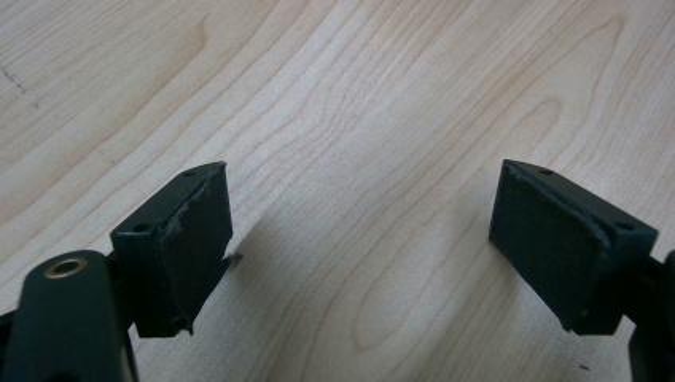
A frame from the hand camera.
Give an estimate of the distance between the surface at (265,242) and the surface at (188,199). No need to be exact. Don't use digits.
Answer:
three centimetres
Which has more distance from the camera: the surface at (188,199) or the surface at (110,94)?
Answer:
the surface at (110,94)
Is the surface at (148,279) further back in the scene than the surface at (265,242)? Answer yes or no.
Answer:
no
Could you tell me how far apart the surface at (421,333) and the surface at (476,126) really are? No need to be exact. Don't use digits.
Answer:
seven centimetres
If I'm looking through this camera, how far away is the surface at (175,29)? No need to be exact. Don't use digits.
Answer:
fourteen centimetres
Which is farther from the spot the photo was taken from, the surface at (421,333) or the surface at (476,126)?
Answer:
the surface at (476,126)
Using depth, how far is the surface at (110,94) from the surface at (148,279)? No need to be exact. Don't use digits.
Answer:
ten centimetres
